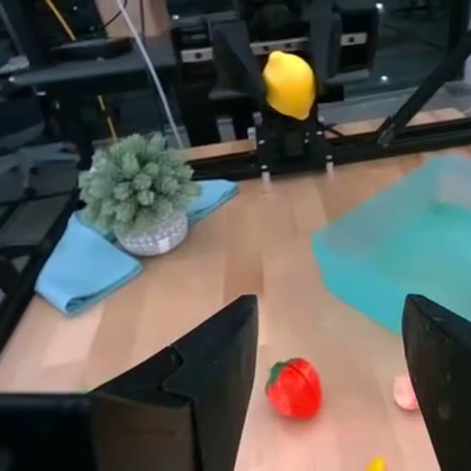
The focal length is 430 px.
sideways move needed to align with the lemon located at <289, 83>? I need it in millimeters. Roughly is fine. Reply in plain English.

15 mm to the left or so.

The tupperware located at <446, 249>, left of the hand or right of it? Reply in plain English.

It's right for the tupperware located at <446, 249>.

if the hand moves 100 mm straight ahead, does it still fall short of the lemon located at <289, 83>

yes

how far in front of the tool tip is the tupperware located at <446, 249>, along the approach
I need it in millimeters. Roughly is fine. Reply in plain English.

Close to 378 mm.

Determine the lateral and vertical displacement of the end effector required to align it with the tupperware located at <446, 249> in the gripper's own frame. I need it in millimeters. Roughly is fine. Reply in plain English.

It's 171 mm to the right and 129 mm down in the gripper's frame.

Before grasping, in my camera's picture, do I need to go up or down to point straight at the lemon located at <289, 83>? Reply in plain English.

Up in the wrist-cam view.

